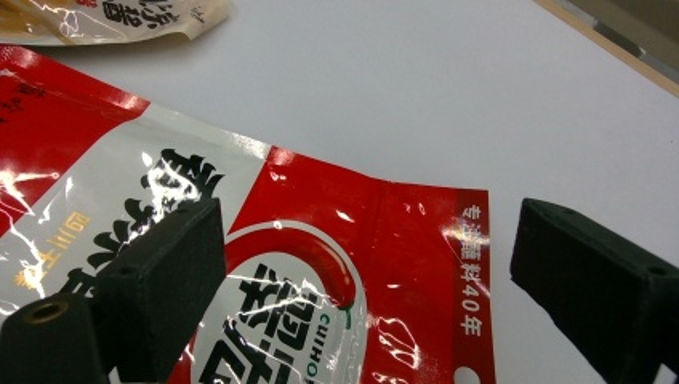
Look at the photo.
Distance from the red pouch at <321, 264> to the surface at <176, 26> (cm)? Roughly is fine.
14
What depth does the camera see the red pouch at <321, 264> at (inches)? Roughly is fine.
5
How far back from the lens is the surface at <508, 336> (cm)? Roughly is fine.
14
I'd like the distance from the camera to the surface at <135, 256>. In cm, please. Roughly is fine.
6
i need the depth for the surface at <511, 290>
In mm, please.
155
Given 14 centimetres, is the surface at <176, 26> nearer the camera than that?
Nope
